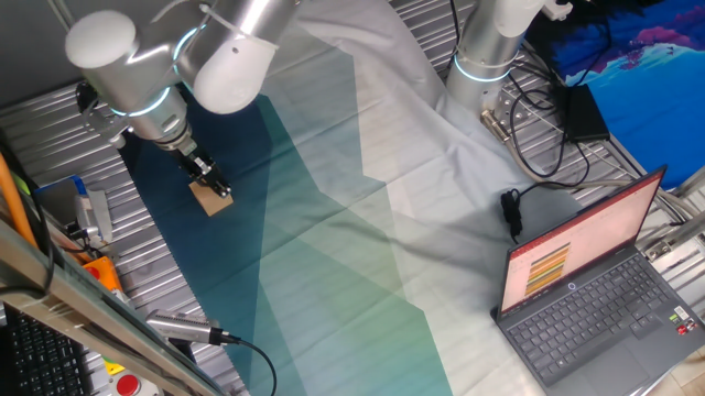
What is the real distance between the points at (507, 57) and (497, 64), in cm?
2.3
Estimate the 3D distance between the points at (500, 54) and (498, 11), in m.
0.123
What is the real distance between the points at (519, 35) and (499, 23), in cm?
7.7
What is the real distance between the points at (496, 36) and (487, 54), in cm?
4.9
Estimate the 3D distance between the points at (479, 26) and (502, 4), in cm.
9.0
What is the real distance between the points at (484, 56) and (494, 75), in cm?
6.4
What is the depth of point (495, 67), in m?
1.048
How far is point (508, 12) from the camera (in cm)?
90.6
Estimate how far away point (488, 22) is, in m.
0.953
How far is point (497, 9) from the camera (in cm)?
90.5
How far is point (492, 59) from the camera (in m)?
1.027
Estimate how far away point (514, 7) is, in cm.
89.7
